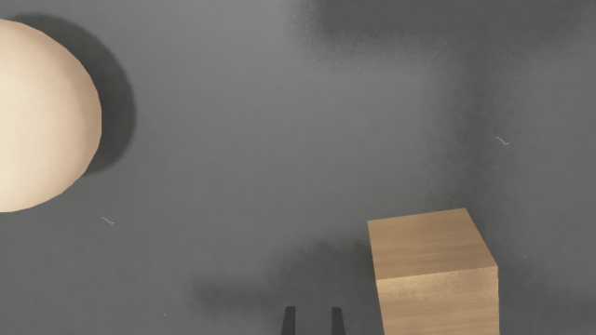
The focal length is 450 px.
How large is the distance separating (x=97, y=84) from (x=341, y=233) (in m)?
0.104

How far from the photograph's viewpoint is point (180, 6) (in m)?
0.144

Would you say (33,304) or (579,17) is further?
(33,304)

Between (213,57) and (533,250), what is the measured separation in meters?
0.139

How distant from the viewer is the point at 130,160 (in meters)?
0.168

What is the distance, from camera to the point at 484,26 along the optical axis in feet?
0.459

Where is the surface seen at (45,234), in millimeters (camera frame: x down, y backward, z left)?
(27, -184, 104)

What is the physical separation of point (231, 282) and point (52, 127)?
0.099 metres

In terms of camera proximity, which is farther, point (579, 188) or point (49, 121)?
point (579, 188)

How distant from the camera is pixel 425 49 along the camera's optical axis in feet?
0.472

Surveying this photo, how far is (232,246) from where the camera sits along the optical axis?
0.592 ft

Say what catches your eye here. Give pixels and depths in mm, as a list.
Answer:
- block [434,275]: 137 mm

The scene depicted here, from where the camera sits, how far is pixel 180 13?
0.144 m

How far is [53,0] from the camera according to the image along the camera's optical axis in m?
0.145

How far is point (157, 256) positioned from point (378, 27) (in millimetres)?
124

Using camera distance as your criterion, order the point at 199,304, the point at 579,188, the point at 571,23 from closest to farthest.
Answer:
the point at 571,23
the point at 579,188
the point at 199,304

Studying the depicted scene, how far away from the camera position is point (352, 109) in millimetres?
154

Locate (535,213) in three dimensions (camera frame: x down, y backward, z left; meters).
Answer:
(0.017, -0.165, -0.088)
